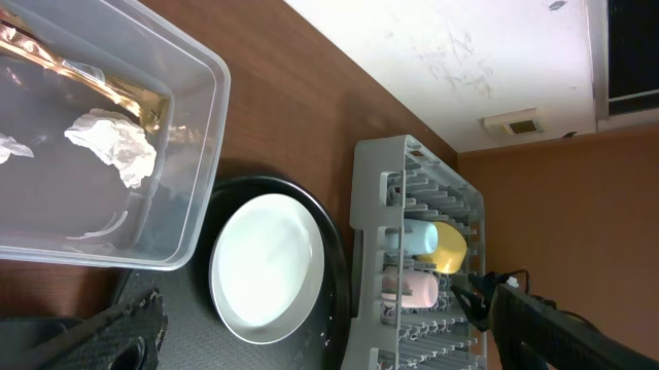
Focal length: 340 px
Comparing the plate located at column 269, row 256 with the gold foil wrapper located at column 142, row 102, the fingertips are nearer to the gold foil wrapper.
